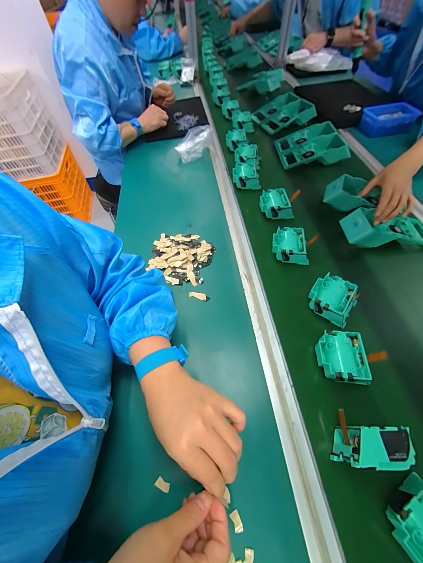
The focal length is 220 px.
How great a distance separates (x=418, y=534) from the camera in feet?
0.758

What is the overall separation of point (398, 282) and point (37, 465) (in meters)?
0.630

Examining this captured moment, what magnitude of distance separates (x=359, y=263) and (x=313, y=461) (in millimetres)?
390

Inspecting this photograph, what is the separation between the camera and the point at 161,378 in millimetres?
252

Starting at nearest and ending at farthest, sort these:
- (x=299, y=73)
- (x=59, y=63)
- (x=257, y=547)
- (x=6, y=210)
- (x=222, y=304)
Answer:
1. (x=6, y=210)
2. (x=257, y=547)
3. (x=222, y=304)
4. (x=59, y=63)
5. (x=299, y=73)

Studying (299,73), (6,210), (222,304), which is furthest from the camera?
(299,73)

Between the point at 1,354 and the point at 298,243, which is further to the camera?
the point at 298,243

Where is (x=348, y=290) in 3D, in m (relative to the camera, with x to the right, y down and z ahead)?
(0.250, 0.020, 0.417)

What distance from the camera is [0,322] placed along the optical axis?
0.524 ft

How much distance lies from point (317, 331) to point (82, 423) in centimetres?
38.9

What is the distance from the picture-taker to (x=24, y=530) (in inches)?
5.90

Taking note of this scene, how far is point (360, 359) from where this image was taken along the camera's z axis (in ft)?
1.116

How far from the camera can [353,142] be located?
30.39 inches

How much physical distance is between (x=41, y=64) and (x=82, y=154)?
0.496 meters

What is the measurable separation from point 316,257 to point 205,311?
0.278 meters

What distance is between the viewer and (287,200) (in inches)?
22.12

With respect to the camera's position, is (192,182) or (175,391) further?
(192,182)

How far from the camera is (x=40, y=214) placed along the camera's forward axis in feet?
0.790

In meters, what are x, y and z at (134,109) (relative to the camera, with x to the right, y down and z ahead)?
(-0.278, -0.600, 0.803)

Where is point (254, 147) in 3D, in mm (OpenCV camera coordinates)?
(130, -411, 723)

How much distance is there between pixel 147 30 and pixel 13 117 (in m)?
0.938

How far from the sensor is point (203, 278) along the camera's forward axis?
479 millimetres

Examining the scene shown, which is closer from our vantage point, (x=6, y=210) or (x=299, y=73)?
(x=6, y=210)
